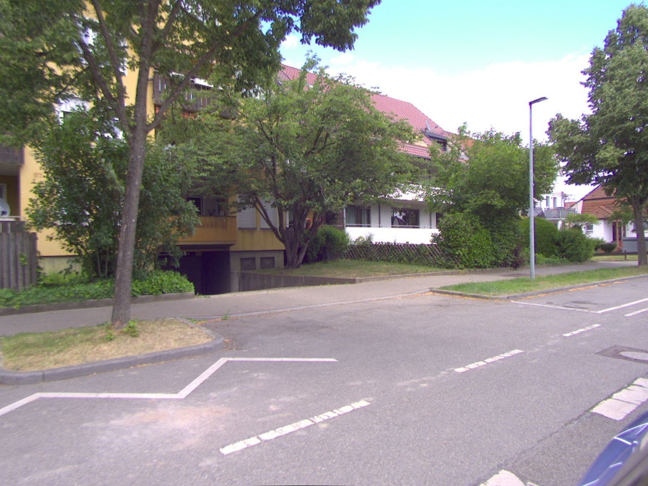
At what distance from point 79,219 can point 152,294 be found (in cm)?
223

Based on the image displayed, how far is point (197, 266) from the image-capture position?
67.2ft

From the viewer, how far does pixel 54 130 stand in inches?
287

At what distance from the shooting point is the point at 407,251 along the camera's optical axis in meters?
18.9

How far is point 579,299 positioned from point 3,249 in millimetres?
13282

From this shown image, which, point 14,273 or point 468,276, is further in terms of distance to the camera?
point 468,276

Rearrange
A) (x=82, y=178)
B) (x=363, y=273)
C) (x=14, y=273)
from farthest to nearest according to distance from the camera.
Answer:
1. (x=363, y=273)
2. (x=82, y=178)
3. (x=14, y=273)

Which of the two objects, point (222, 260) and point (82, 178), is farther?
point (222, 260)

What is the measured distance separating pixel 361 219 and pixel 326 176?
1539 cm

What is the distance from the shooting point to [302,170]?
524 inches

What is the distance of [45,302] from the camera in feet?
24.9

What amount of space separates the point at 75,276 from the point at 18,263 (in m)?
1.21

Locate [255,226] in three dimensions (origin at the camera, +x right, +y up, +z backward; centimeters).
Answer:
(-316, 74, -1836)

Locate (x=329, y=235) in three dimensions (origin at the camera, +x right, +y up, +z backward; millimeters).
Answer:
(226, 371, -19780)

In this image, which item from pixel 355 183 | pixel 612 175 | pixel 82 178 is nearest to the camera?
pixel 82 178

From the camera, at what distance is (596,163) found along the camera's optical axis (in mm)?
21956

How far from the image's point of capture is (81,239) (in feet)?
30.2

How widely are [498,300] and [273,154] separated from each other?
24.0 ft

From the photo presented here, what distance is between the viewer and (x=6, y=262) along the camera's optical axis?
8.04m

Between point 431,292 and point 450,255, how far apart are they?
5876 millimetres

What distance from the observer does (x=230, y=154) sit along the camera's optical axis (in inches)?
550

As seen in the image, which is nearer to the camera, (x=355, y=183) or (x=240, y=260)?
(x=355, y=183)

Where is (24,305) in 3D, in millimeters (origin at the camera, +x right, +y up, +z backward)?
(-5691, -1154, -7379)
